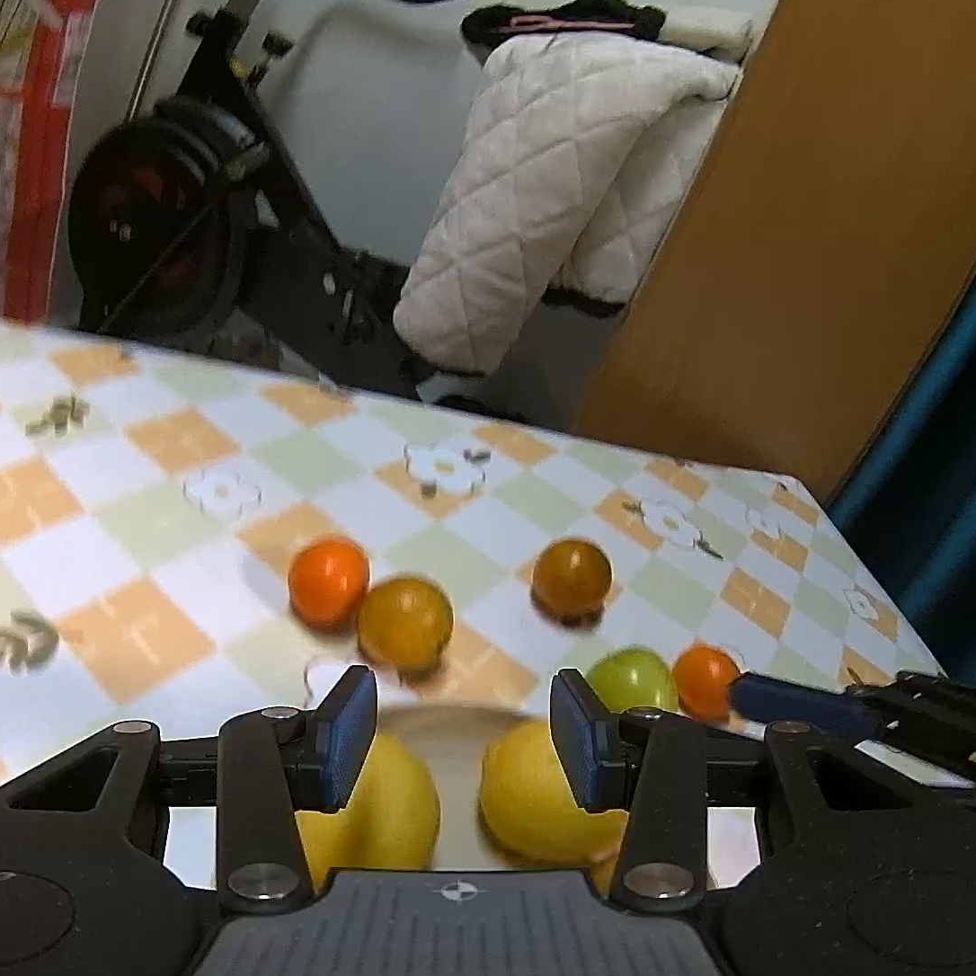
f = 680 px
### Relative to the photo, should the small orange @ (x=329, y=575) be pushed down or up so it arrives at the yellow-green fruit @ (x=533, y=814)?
down

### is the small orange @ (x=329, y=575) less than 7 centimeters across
yep

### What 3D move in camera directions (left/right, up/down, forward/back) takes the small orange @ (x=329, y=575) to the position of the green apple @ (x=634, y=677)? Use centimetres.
right 14 centimeters; down 5 centimeters; forward 0 centimeters

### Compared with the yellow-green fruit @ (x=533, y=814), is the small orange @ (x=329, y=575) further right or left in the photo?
left

